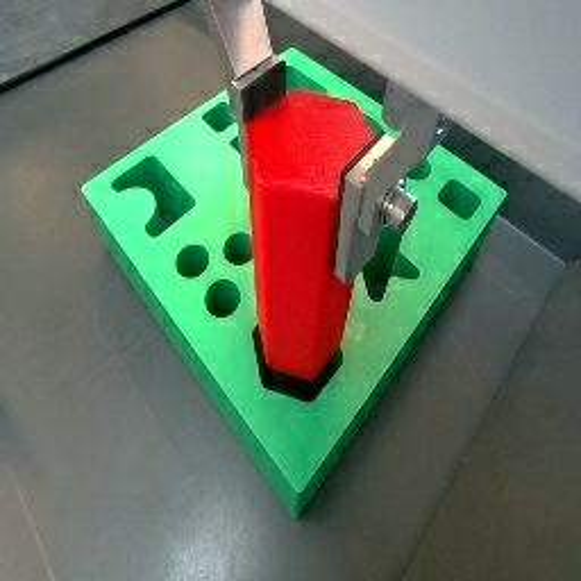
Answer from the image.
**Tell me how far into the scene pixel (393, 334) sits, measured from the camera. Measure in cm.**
~20.9 cm.

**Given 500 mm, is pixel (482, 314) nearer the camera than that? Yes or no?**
Yes.

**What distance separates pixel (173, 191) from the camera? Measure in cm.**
~28.2 cm.

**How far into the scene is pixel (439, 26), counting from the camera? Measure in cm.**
~6.7 cm.

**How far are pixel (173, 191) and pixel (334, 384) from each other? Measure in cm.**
~17.5 cm.

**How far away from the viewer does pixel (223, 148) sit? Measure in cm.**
~28.4 cm.

